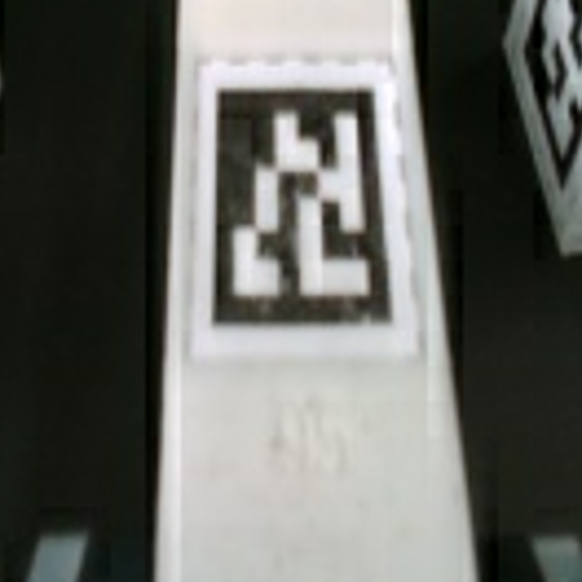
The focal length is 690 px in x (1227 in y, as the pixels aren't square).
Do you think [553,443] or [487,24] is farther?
[487,24]

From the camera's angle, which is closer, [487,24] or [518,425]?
[518,425]

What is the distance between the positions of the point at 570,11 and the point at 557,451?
4.2 cm

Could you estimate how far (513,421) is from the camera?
0.118m

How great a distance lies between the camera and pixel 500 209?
0.131 m

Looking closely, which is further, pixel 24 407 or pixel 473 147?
pixel 473 147

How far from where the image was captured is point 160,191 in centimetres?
12.8

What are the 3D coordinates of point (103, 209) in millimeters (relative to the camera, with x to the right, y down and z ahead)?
(-34, -8, 125)

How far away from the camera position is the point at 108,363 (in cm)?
11.6

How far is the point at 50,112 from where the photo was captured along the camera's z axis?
0.431 ft

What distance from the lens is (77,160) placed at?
128 mm

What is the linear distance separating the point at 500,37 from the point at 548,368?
0.142ft

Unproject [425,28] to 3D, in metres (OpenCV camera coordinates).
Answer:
(0.028, -0.031, 0.144)

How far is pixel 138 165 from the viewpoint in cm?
12.9

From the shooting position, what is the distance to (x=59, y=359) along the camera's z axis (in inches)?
4.56

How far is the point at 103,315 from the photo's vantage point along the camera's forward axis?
11.9 centimetres

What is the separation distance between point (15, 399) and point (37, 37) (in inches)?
1.80

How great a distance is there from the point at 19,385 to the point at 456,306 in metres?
0.075

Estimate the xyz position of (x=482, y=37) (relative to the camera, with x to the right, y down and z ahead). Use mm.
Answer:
(39, -29, 144)
